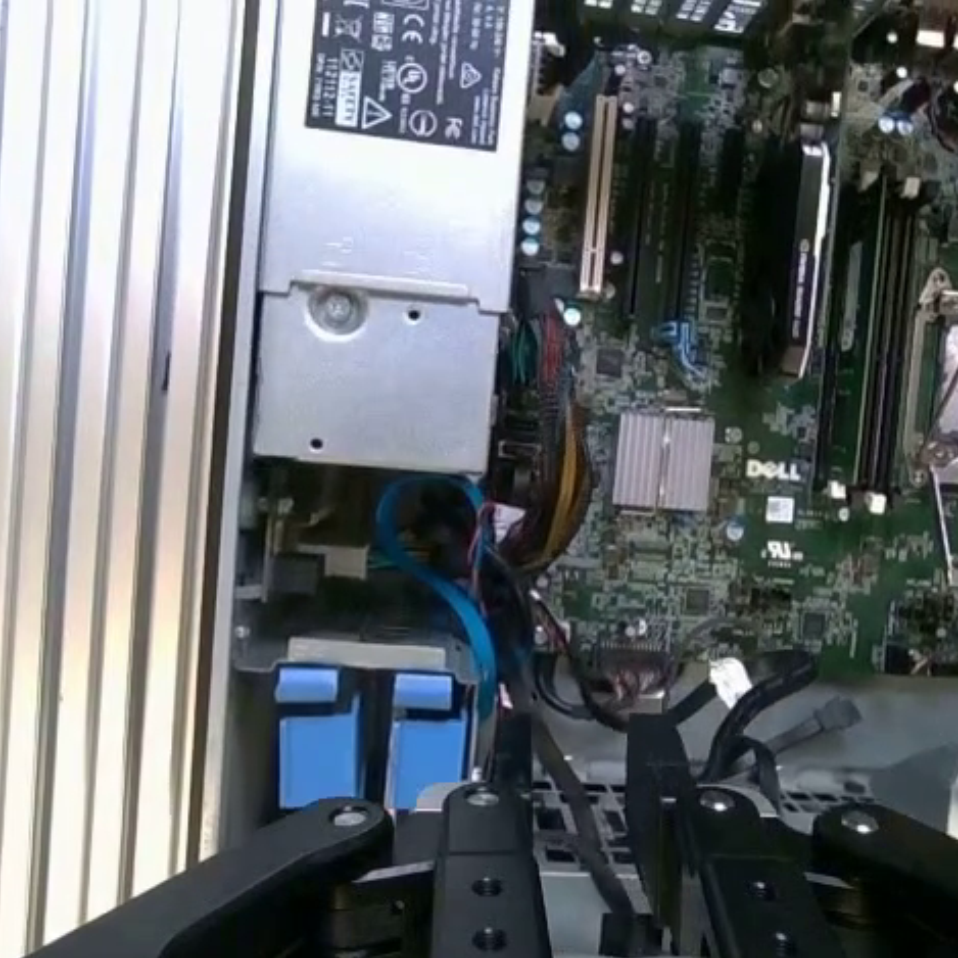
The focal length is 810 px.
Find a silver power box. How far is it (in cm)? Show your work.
Location: (382, 346)
Edge pixels: (266, 218), (513, 237)
Apparent size = sqrt((513 - 266)**2 + (237 - 218)**2) = 248 px
Physical size ~ 6.4 cm
Distance = focal length * physical size / apparent size = 810 * 6.4 / 248 = 20.9 cm
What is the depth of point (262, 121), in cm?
20.6
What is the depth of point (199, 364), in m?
0.373
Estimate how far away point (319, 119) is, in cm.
20.7
